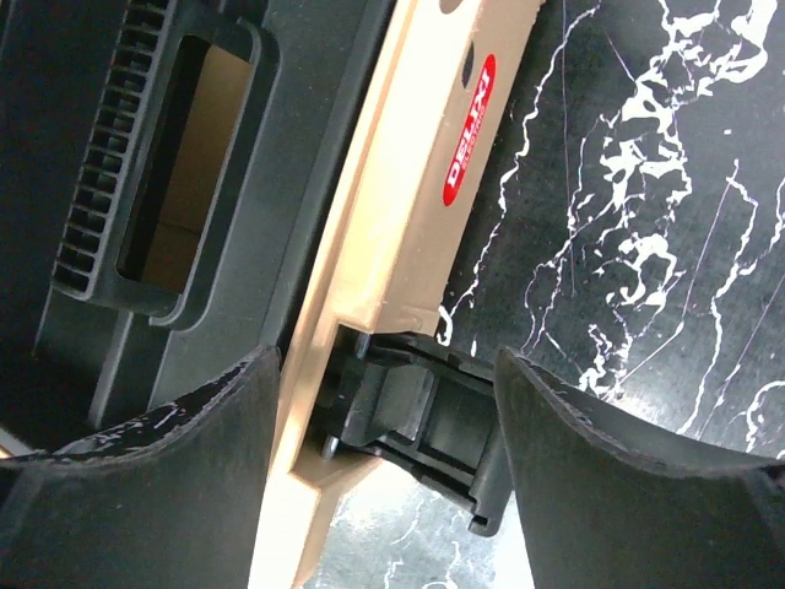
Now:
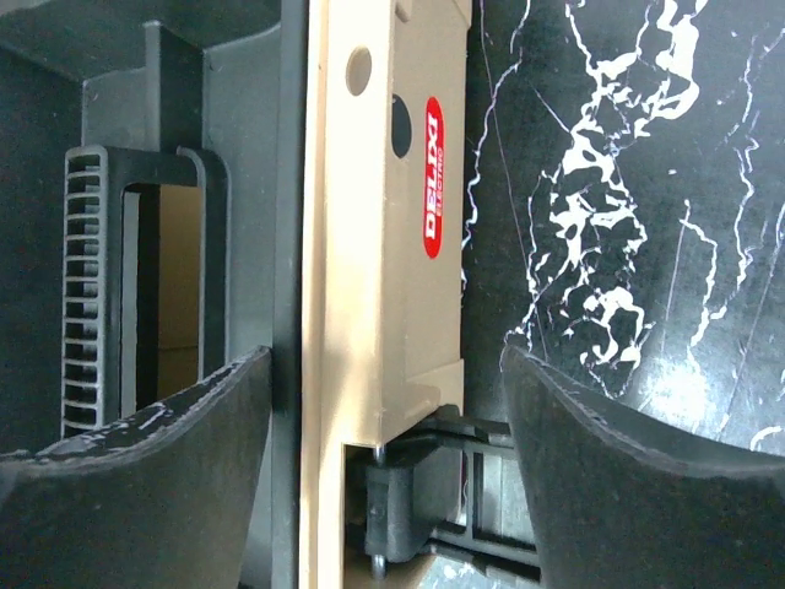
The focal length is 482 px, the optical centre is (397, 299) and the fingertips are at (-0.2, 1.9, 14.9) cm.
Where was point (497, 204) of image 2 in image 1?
[550, 140]
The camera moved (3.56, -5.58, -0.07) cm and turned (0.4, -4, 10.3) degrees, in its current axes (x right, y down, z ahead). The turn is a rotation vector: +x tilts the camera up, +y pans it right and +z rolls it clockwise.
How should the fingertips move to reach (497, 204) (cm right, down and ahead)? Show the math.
Same point in image 1: (550, 140)
Lens distortion: small
Corrected for the turn = (550, 140) rotated by (-0.4, 4, -10.3) degrees = (556, 112)
Parallax in y = 112 − 204 = -92 px
Pixels from centre = 112 − 299 = -187 px
Depth = (focal length × move down − pixels from centre × move ahead) ÷ parallax = (482 × (-5.58) − (-187) × (-0.07)) ÷ (-92) = (-2689.56 − 13.09) ÷ (-92) = -2702.65 ÷ (-92) = 29.4 cm
Right of the camera = (x − centre x) × depth ÷ focal length = (497 − 397) × 29.4 ÷ 482 = 6.1 cm
Down from the camera = (y − centre y) × depth ÷ focal length = (204 − 299) × 29.4 ÷ 482 = -5.8 cm
From the fingertips = (right, down, depth) − fingertips = (6.1, -5.8, 29.4) − (-0.2, 1.9, 14.9) = (6.3, -7.7, 14.5) cm
Between the fingers? no
